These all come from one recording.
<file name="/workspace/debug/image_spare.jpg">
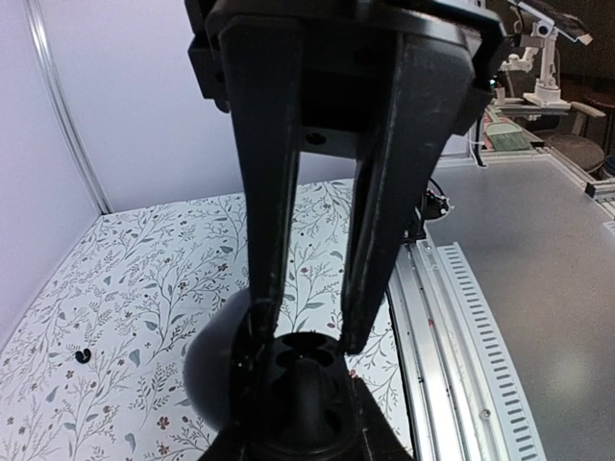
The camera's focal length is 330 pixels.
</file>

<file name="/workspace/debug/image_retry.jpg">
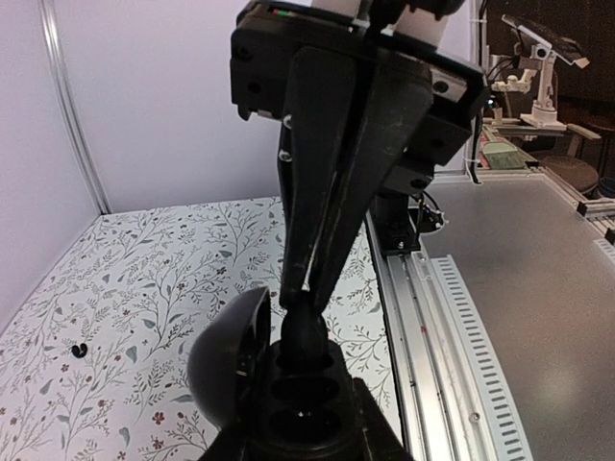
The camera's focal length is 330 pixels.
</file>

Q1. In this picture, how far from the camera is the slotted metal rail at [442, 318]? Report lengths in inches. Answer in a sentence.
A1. From where the picture was taken, the slotted metal rail at [442, 318] is about 16 in away.

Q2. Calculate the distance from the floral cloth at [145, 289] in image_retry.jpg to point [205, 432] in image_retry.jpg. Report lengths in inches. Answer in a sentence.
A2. Taking depth into account, the floral cloth at [145, 289] in image_retry.jpg and point [205, 432] in image_retry.jpg are 12 in apart.

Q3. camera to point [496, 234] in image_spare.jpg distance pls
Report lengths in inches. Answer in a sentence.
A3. Seen from the camera, point [496, 234] in image_spare.jpg lies at a depth of 19 in.

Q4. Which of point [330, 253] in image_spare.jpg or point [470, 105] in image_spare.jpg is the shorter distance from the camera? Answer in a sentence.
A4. Out of point [330, 253] in image_spare.jpg and point [470, 105] in image_spare.jpg, closest to the camera is point [470, 105] in image_spare.jpg.

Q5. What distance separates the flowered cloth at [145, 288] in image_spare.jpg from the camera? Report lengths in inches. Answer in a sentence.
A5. In camera coordinates, the flowered cloth at [145, 288] in image_spare.jpg has a depth of 20 in.

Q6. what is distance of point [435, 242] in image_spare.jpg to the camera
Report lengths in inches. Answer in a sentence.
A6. Looking through the camera, point [435, 242] in image_spare.jpg is about 20 in away.

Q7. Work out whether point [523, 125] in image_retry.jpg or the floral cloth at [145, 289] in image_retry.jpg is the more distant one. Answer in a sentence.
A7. Measured from the camera, the farther of point [523, 125] in image_retry.jpg and the floral cloth at [145, 289] in image_retry.jpg is point [523, 125] in image_retry.jpg.

